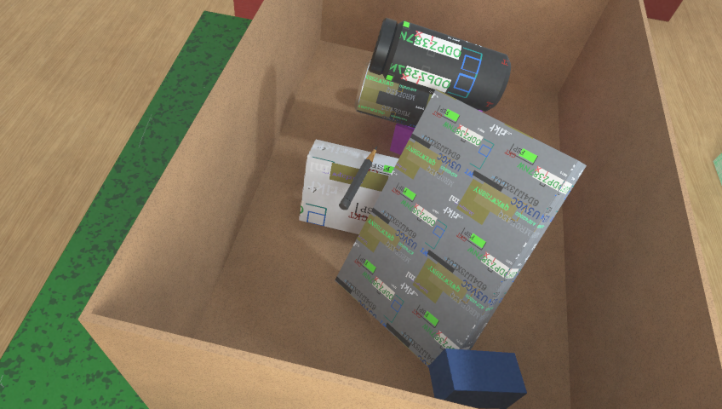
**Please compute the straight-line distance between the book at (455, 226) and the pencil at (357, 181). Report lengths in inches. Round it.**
Taking depth into account, the book at (455, 226) and the pencil at (357, 181) are 5 in apart.

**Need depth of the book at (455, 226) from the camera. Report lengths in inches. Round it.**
The book at (455, 226) has a depth from the camera of 19 in.

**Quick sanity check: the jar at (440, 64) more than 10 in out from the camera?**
yep

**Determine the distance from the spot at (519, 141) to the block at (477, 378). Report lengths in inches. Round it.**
Going straight from the spot at (519, 141) to the block at (477, 378) covers 8 in.

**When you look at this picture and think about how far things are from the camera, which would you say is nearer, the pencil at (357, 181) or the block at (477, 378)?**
Of the pencil at (357, 181) and the block at (477, 378), the one in front from the camera's view is the block.

